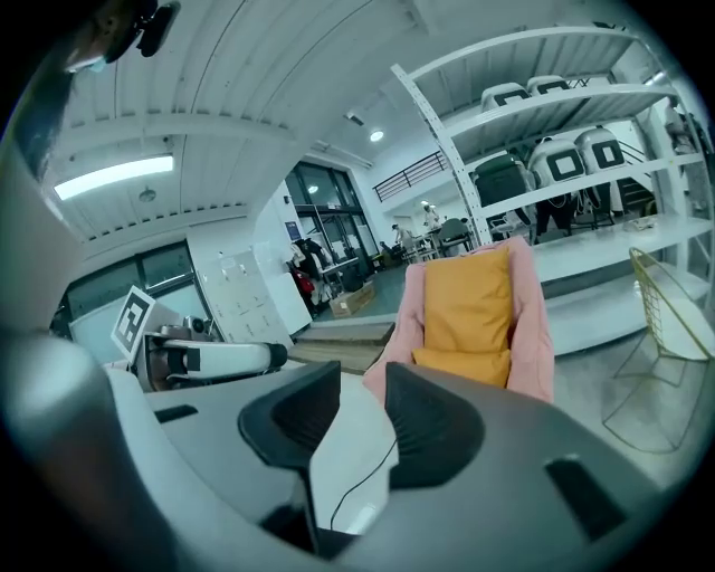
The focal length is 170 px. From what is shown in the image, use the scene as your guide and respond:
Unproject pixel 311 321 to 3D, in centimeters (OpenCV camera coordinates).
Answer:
(-96.2, 71.9, 301.4)

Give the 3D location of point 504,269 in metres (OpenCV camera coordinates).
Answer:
(0.539, -0.048, 0.534)

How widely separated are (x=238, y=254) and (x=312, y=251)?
1.499 metres

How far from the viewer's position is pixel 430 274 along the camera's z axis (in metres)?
0.765

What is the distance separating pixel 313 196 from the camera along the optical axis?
15.296 ft

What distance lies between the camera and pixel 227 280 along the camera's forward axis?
2.138 meters

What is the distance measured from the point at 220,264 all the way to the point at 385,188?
19.882ft

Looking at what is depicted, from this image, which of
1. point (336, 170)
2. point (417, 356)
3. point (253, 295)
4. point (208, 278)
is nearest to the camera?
point (417, 356)

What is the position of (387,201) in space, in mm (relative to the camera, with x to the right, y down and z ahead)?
(946, -3186, 6241)

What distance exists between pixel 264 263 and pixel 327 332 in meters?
1.711

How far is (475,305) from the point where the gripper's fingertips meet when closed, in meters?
0.626

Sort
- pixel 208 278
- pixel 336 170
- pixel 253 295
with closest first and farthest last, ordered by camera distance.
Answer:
pixel 208 278
pixel 253 295
pixel 336 170

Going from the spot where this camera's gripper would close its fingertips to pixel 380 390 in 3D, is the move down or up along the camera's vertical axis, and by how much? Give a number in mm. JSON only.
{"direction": "down", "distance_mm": 344}

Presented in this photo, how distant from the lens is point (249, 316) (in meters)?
2.290

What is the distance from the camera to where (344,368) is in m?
1.587

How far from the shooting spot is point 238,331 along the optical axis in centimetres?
211.6

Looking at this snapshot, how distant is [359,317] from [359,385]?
101.6 centimetres

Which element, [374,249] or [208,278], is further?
[374,249]

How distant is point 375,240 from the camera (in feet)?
19.804

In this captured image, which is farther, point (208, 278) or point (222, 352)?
point (208, 278)

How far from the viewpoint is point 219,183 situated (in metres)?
1.828

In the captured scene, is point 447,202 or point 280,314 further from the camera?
point 447,202

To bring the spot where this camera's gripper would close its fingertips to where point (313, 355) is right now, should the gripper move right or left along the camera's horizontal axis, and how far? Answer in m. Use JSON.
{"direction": "left", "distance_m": 0.641}

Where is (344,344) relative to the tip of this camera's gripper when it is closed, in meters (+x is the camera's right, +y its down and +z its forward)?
(-0.221, 0.718, 1.907)

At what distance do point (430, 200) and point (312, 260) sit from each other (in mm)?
4725

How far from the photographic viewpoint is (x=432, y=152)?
15.225 ft

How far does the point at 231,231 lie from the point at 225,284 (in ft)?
3.509
